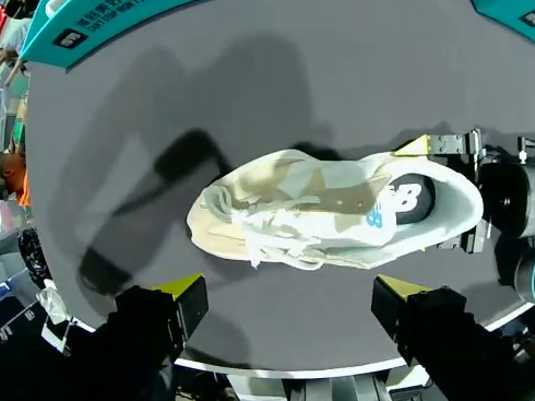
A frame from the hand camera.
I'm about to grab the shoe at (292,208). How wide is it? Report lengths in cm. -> I'd say 8.5 cm.
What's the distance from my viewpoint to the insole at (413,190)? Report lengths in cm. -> Its depth is about 22.1 cm.
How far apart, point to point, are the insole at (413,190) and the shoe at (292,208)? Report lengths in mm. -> Roughly 132 mm.
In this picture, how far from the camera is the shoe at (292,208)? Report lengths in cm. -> Looks like 17.9 cm.
